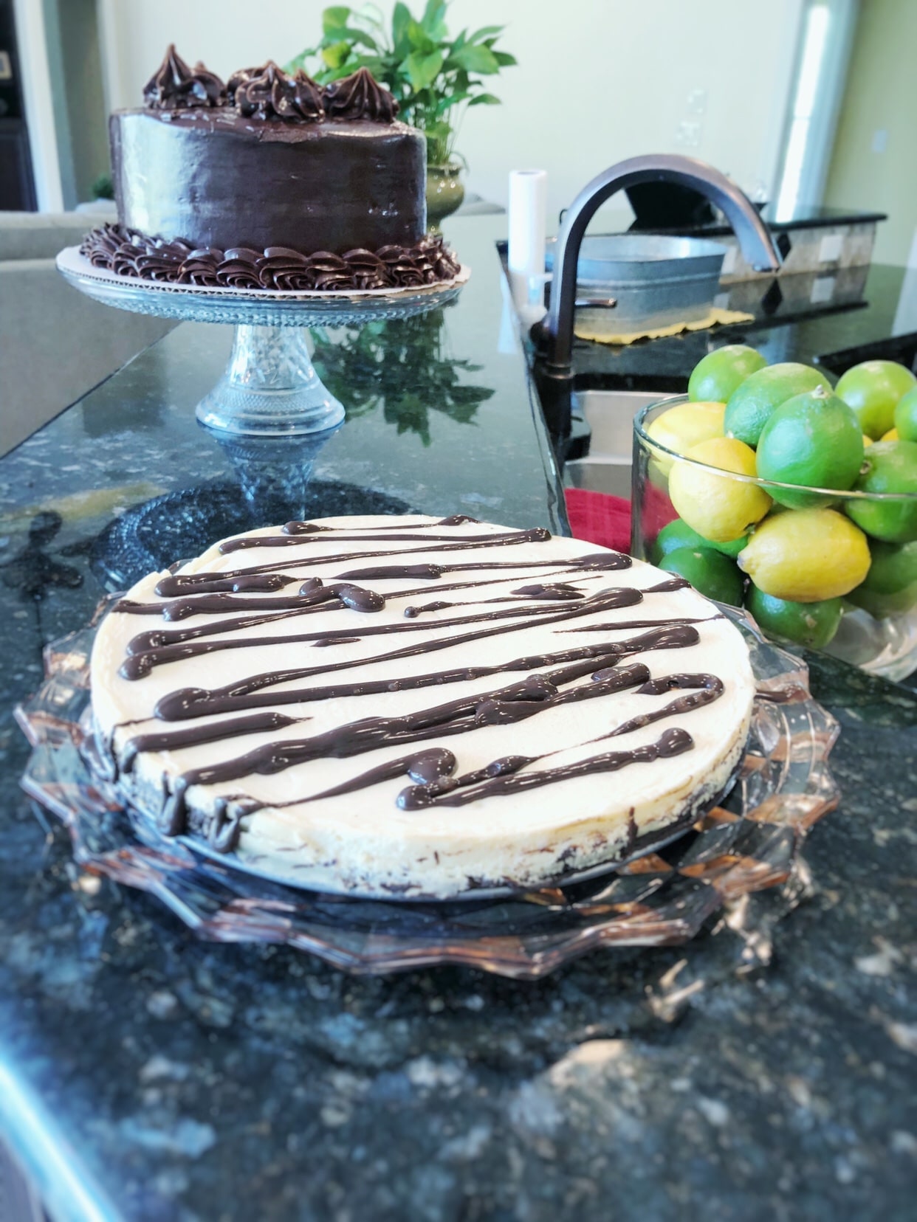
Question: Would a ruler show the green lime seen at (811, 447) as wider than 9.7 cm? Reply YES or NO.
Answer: NO

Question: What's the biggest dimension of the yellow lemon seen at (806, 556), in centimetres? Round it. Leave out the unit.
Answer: 7

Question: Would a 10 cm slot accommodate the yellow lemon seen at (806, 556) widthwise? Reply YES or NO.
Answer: YES

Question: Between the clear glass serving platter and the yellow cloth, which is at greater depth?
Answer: yellow cloth

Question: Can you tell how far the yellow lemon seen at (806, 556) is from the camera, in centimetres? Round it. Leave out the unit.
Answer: 74

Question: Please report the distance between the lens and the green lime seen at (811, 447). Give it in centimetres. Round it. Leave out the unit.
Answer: 72

